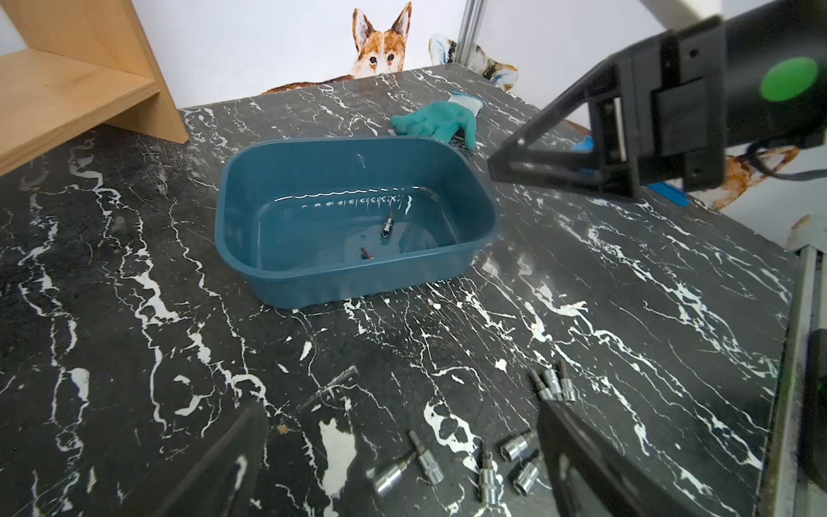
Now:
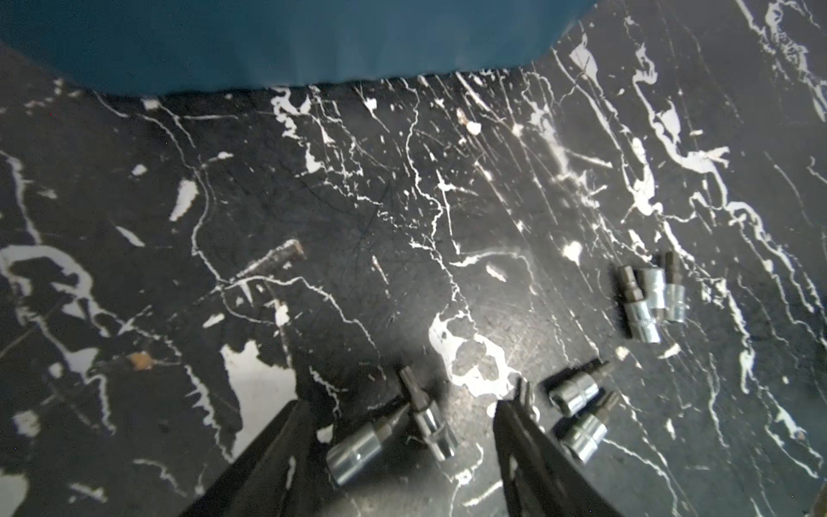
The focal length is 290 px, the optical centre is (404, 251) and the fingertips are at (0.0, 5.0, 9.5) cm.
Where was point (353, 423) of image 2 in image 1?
[385, 465]
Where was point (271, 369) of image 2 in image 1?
[342, 434]
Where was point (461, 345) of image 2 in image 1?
[443, 420]
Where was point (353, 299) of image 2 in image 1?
[382, 395]
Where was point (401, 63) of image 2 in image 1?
[400, 283]
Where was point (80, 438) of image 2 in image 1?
[254, 471]
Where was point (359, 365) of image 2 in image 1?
[387, 432]
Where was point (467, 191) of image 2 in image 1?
[437, 337]
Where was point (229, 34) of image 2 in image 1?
[338, 284]
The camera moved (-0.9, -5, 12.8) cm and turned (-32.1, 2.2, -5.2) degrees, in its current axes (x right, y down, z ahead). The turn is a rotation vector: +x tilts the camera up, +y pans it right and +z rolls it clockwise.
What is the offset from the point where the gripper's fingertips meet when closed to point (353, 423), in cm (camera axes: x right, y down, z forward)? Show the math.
Match in image 1: (385, 465)
Lens distortion: small
With the camera's turn undone = (385, 465) rotated by (32.1, -2.2, 5.2) degrees = (369, 271)
Shift in y = 271 - 423 = -152 px
Pixels from centre = 271 - 251 = 20 px
Depth = (focal length × move down - pixels from centre × move ahead) / shift = (290 × (-5) - 20 × 12.8) / (-152) = (-1450 - 256) / (-152) = -1706 / (-152) = 11.2 cm
Right of the camera ≈ -2.0 cm
Down from the camera ≈ 6.2 cm
From the fingertips = (right, down, depth) - fingertips = (-2.0, 6.2, 11.2) - (0.0, 5.0, 9.5) = (-2.0, 1.2, 1.7) cm
Would closing now pinch that exact spot? no
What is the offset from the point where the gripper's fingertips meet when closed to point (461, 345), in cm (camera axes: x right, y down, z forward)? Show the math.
Match in image 1: (443, 420)
Lens distortion: small, but non-square pixels can throw off triangulation
Estimated depth ≈ 12.1 cm
Right of the camera ≈ 2.4 cm
Down from the camera ≈ 3.7 cm
From the fingertips = (right, down, depth) - fingertips = (2.4, 3.7, 12.1) - (0.0, 5.0, 9.5) = (2.4, -1.3, 2.6) cm
Would closing now pinch that exact spot? no
